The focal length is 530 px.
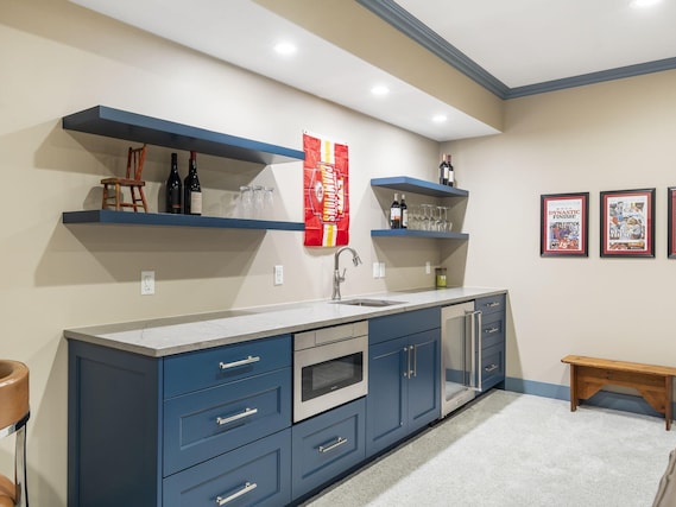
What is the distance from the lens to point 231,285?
2.97 metres

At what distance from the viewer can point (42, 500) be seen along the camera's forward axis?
2.17 meters

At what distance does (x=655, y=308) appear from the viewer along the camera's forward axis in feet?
13.1

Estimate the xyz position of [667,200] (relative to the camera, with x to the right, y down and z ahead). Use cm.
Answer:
(244, -40, 394)

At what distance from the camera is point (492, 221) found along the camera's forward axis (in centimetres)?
477

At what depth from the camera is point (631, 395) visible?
4.06 meters

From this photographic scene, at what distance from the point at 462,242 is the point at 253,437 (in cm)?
324

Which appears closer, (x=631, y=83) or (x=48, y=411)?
(x=48, y=411)

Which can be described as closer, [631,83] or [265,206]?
[265,206]

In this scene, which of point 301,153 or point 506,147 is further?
point 506,147

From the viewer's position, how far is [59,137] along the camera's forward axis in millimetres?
2234

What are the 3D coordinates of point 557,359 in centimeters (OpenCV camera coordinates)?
(184, 89, 444)

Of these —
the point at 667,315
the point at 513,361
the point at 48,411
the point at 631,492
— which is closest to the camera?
the point at 48,411

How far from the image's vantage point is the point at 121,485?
2015 mm

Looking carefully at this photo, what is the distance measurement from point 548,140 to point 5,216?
13.2 feet

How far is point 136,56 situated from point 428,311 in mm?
2275

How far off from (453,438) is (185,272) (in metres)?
2.02

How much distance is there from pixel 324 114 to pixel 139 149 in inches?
61.3

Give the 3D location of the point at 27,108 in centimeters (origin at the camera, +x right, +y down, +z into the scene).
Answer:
(-126, -59, 213)

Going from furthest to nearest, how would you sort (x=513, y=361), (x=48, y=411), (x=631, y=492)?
(x=513, y=361), (x=631, y=492), (x=48, y=411)

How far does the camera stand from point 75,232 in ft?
7.50

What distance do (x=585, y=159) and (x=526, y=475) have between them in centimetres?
261

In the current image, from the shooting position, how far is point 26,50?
6.98 feet
